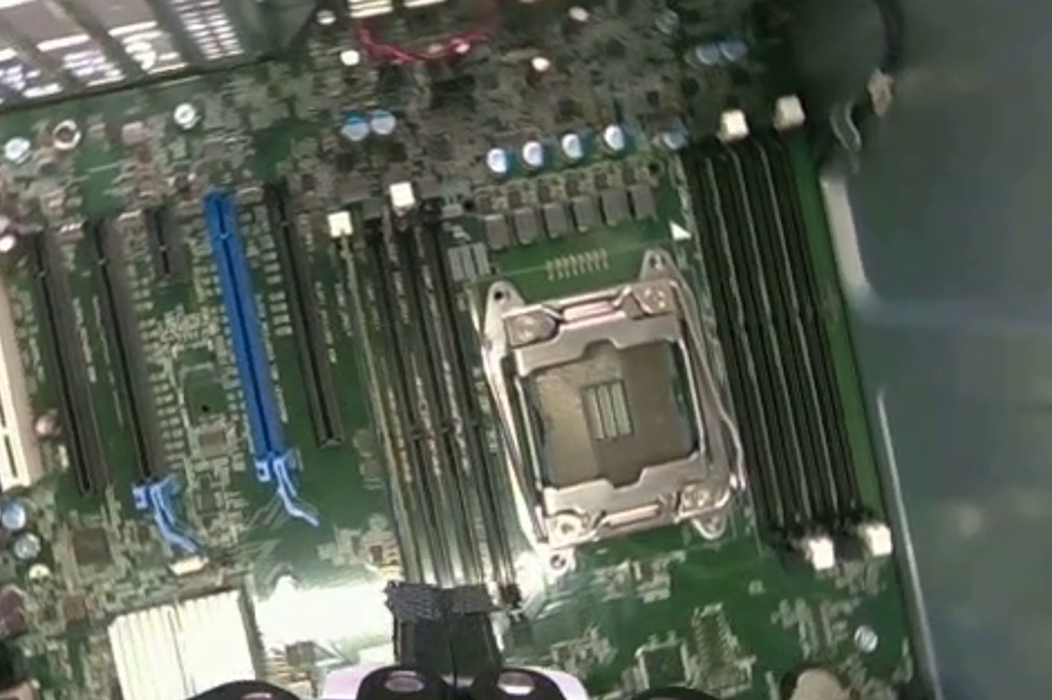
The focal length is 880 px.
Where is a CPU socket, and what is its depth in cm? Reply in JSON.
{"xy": [618, 434], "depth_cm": 30.5}
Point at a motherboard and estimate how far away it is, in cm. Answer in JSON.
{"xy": [296, 334], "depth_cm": 29.3}
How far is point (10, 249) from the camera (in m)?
0.294
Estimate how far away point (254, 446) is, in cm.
29.7
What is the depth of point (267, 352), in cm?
30.3
